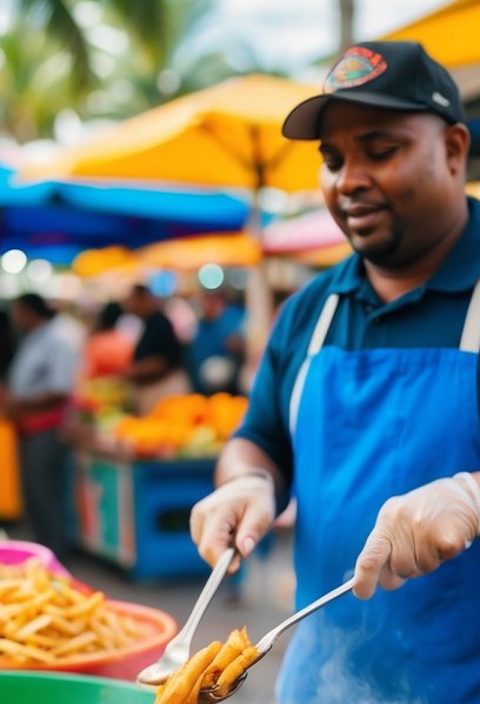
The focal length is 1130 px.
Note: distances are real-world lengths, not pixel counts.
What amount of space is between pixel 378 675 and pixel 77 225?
1152 cm

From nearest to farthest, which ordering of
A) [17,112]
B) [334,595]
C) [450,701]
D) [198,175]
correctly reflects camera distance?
[334,595] < [450,701] < [198,175] < [17,112]

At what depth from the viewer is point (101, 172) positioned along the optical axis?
9.32 m

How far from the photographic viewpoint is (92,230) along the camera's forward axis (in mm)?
13706

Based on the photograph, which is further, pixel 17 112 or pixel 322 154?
pixel 17 112

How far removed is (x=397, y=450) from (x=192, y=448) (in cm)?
776

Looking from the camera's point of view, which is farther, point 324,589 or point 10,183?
point 10,183

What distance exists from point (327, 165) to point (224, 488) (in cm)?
83

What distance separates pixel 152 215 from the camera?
1147cm

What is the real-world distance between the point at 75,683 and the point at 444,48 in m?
3.57

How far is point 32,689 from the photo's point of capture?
8.70 feet

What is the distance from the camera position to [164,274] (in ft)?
118

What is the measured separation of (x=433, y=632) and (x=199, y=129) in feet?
22.9

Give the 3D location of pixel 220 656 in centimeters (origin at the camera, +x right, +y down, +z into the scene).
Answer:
(-3, 55, 200)

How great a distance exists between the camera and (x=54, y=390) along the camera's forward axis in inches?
420

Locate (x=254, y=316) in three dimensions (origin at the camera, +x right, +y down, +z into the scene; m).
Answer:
(0.15, -0.35, 11.55)

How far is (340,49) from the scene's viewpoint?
804 centimetres

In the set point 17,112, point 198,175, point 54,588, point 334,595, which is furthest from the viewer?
point 17,112

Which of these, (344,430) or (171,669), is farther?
(344,430)

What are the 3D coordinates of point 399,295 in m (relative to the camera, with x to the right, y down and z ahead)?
(0.39, -0.14, 2.81)

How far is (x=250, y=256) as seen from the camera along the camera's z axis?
1942 cm

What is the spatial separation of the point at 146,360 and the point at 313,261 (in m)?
9.99

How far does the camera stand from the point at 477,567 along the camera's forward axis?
249 centimetres
